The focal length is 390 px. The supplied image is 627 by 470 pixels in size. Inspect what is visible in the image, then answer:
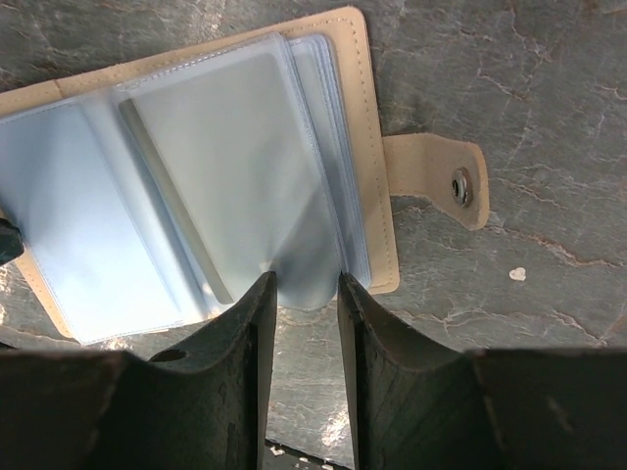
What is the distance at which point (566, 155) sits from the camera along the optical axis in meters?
0.132

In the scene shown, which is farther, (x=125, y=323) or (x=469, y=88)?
(x=125, y=323)

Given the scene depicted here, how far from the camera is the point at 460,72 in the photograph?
12.2 cm

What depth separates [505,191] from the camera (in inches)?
5.48

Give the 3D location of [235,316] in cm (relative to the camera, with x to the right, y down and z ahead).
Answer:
(-2.0, 2.1, 10.0)

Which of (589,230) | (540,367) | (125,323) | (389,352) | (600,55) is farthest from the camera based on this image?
(125,323)

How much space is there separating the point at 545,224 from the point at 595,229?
19 mm

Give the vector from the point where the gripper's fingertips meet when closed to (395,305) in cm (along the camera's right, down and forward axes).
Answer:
(3.8, 1.2, 1.6)

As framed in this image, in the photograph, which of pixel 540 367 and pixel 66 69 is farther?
pixel 66 69

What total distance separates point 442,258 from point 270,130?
0.083m

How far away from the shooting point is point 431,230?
0.148 metres

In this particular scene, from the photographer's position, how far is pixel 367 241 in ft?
0.484

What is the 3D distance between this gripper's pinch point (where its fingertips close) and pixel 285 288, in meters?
0.011

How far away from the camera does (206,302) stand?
16.1cm

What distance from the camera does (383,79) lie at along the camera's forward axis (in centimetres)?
12.4

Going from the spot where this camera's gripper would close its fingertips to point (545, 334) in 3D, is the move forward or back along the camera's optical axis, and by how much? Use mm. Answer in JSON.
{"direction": "forward", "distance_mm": 19}

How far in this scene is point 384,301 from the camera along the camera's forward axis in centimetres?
16.4

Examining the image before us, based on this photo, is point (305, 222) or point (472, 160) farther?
point (305, 222)

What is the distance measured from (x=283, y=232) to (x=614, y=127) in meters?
0.118

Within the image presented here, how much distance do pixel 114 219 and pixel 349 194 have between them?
90 mm

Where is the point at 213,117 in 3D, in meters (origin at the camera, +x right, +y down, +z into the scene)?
(-0.033, -0.040, 0.128)

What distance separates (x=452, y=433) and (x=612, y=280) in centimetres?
15.5

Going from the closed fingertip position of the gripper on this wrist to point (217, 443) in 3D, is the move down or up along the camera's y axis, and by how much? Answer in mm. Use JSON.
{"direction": "down", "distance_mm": 16}

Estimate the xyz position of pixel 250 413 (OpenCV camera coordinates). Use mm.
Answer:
(-13, 38, 82)

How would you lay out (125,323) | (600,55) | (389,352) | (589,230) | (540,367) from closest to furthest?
(540,367), (389,352), (600,55), (589,230), (125,323)

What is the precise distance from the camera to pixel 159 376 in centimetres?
4.1

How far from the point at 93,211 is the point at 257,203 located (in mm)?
63
